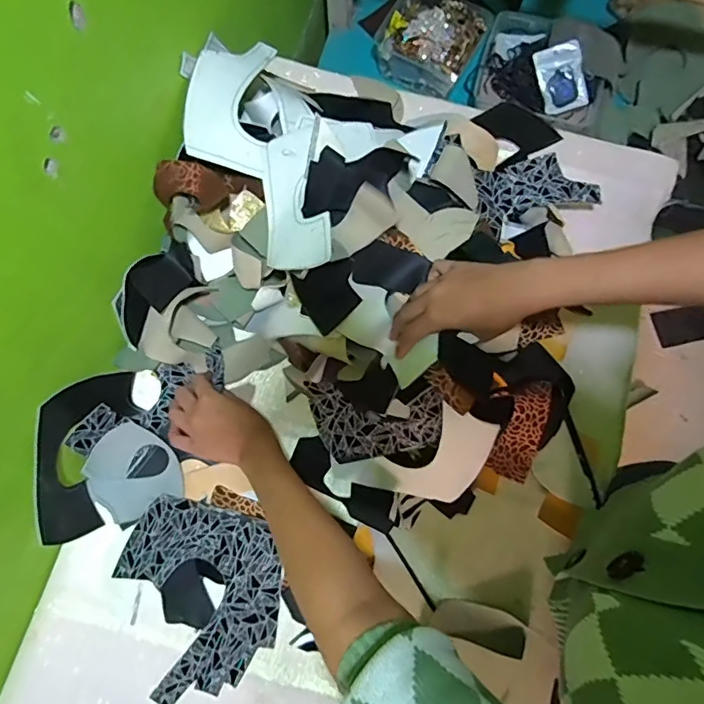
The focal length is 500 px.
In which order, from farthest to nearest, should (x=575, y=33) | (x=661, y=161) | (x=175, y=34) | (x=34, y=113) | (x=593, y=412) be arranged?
(x=575, y=33)
(x=661, y=161)
(x=593, y=412)
(x=175, y=34)
(x=34, y=113)

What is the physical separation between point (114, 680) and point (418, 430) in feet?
1.404

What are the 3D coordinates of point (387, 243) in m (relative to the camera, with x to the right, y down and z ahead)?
(0.038, -0.118, 0.546)

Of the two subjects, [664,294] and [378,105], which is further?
[378,105]

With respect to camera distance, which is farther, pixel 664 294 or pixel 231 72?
pixel 231 72

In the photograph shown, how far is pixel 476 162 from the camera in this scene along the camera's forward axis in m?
0.662

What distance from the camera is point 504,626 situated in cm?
55.4

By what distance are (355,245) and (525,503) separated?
356 mm

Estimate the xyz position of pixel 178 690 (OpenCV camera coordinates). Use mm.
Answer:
(-185, 362, 539)

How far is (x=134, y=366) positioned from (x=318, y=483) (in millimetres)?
262

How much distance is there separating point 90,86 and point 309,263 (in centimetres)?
23.8

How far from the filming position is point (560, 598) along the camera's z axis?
400 millimetres

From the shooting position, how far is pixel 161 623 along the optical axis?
55.1 cm

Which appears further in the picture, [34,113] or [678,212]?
[678,212]

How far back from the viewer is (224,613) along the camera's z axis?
55.6cm

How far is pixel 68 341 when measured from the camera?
0.508 meters

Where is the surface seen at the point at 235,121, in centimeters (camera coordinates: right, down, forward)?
(-12.9, -25.6, 55.9)

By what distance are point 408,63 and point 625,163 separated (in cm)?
38.4

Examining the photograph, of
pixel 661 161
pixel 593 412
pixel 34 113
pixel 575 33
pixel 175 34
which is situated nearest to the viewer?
pixel 34 113

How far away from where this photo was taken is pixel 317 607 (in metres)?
0.356

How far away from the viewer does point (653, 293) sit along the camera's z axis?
0.402m

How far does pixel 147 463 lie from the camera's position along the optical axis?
0.598m

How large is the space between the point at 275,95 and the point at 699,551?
576 mm
